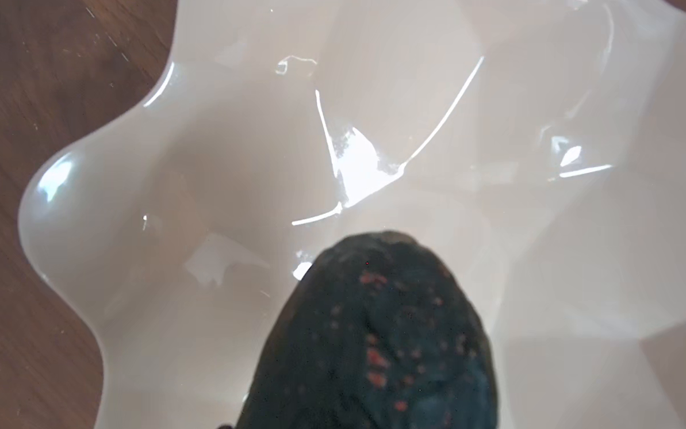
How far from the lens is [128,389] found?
0.14m

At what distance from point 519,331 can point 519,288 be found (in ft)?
0.05

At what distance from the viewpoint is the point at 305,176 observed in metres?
0.17

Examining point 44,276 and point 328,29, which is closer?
point 44,276

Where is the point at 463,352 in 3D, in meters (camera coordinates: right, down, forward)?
(0.022, 0.024, 0.070)

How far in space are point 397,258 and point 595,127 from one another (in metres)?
0.12

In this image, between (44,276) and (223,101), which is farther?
(223,101)

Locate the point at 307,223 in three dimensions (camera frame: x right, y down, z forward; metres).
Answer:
(-0.015, 0.004, 0.167)

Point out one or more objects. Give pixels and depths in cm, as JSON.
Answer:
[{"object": "blackish avocado", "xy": [376, 366], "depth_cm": 6.5}]

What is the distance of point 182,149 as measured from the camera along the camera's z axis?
144 mm

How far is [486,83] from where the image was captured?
6.42 inches

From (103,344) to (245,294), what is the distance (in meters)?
0.05

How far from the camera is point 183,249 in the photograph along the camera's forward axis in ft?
0.49

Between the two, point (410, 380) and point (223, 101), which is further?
point (223, 101)

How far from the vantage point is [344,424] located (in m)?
0.06

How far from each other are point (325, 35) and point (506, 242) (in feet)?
0.36

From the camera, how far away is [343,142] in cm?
16.6

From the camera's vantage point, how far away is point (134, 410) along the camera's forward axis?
0.14 meters
